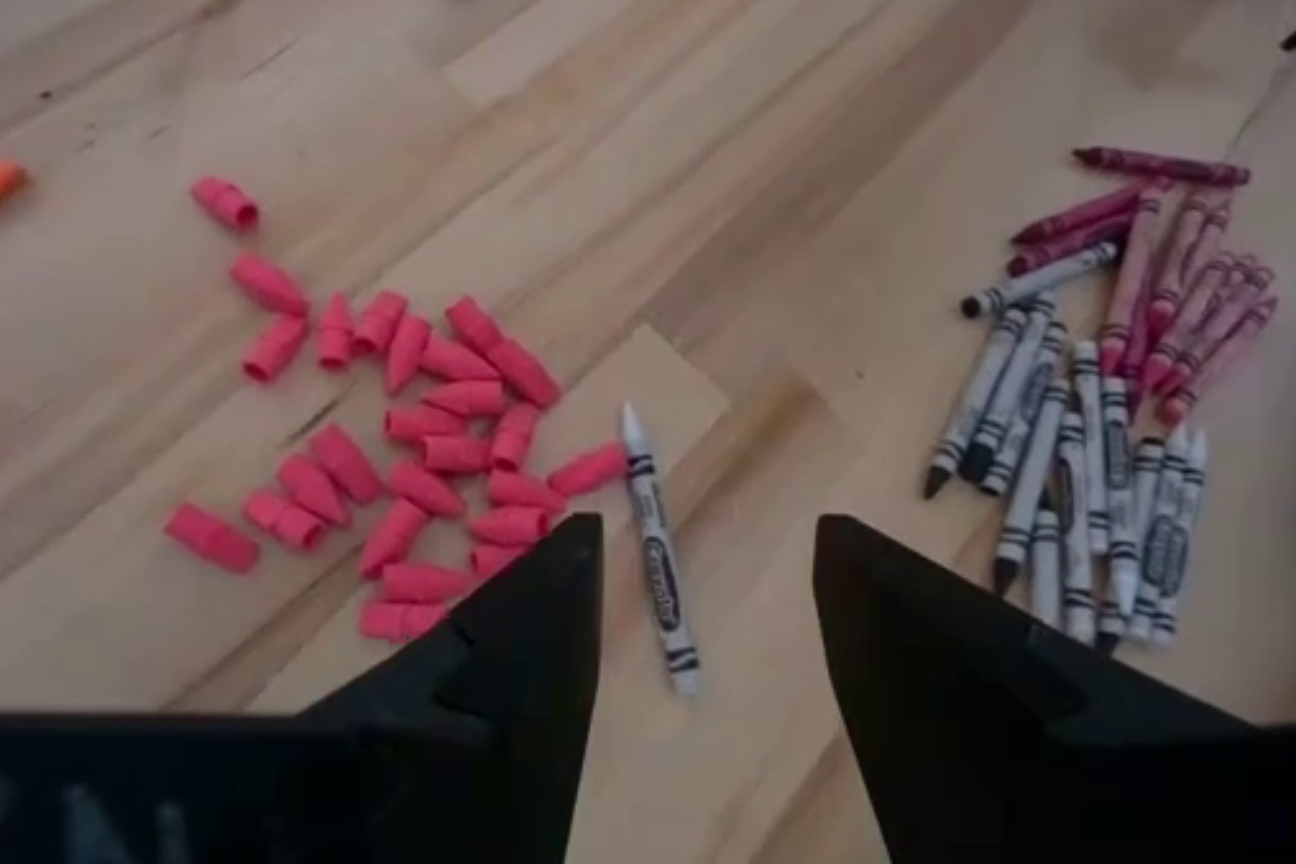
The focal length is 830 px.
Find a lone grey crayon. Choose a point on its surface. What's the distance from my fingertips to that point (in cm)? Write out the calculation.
Where the fingertips would meet: at (716, 556), depth ≈ 11.0 cm
Lone grey crayon: at (655, 578), depth ≈ 25.6 cm
Forward = object depth - fingertip depth = 25.6 - 11.0 = 14.6 cm
Right of the fingertips ≈ -0.5 cm
Down from the fingertips ≈ 3.3 cm
Distance = √(forward² + right² + down²) = √(14.6² + (-0.5)² + 3.3²) = 15.0 cm
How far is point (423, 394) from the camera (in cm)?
25.4
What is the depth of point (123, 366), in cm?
24.5
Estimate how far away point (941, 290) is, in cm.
32.3
